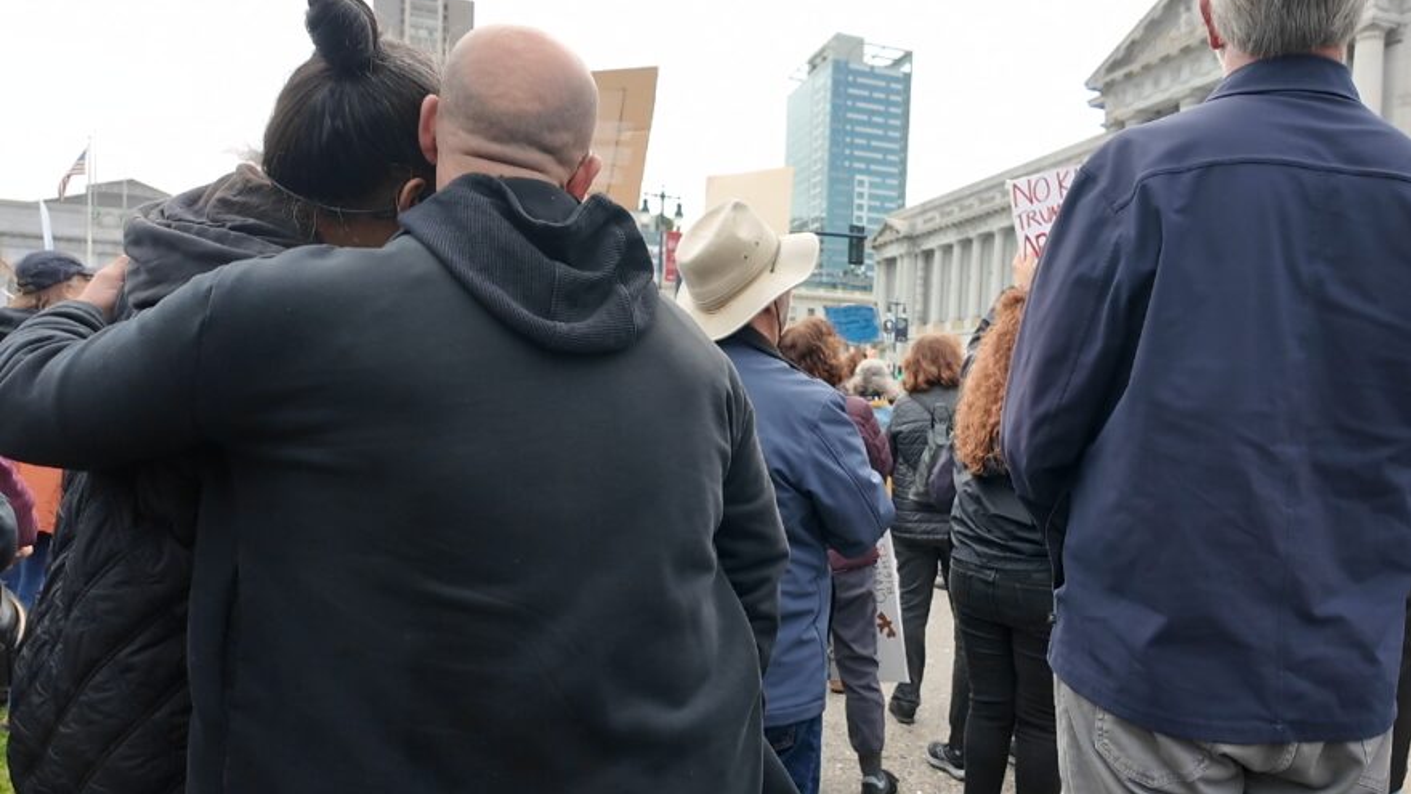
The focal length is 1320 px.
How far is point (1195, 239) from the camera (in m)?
1.838
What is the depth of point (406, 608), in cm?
148.8
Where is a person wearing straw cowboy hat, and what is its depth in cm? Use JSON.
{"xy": [792, 453], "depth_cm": 270.8}
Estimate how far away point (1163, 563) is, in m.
1.827
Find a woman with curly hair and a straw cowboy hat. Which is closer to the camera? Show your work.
Woman with curly hair: pixel (853, 575), depth ≈ 395.4 cm
Straw cowboy hat: pixel (739, 267), depth ≈ 279.4 cm
Depths: 279.4 < 395.4
Answer: straw cowboy hat
